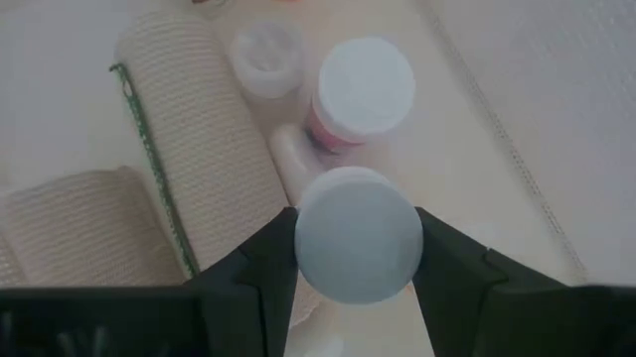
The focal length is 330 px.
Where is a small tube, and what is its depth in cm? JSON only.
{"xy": [264, 50], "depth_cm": 17.9}
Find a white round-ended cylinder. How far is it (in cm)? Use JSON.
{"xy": [359, 246], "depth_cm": 8.8}
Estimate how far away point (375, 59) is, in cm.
12.9
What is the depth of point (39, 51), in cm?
19.2
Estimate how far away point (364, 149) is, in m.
0.20
